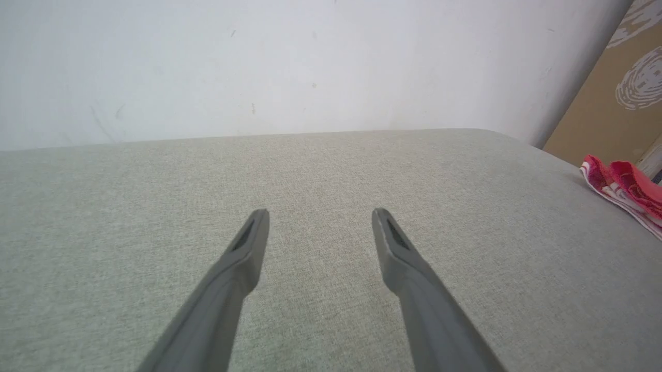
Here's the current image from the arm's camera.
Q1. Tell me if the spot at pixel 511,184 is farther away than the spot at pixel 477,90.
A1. nope

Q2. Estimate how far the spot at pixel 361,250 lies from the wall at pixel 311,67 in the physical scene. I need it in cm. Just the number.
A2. 42.2

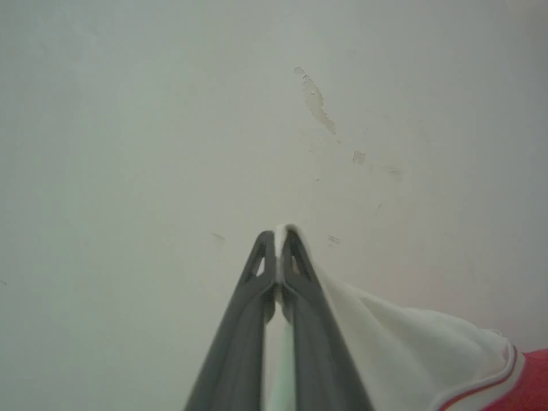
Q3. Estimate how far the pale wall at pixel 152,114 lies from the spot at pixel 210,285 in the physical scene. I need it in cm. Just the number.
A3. 19.0

